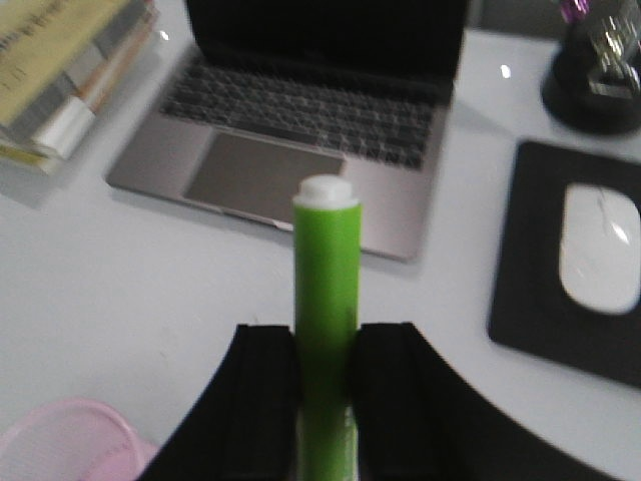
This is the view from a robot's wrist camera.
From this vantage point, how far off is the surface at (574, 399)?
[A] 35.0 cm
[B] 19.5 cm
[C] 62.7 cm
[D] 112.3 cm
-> A
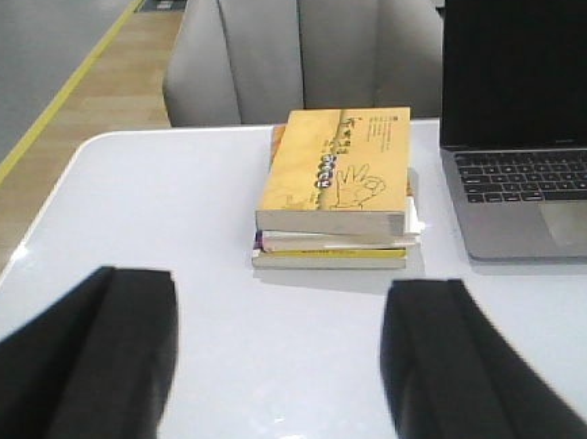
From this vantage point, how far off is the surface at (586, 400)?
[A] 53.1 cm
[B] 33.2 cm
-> A
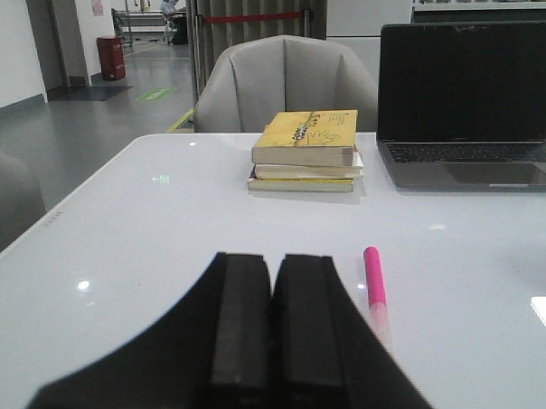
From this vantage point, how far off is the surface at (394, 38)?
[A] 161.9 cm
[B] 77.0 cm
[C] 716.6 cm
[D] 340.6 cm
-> B
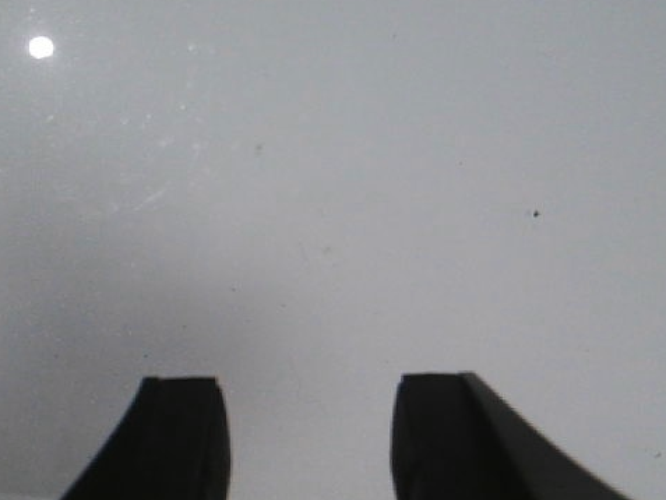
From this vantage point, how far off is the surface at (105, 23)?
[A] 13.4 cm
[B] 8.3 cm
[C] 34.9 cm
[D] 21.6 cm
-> C
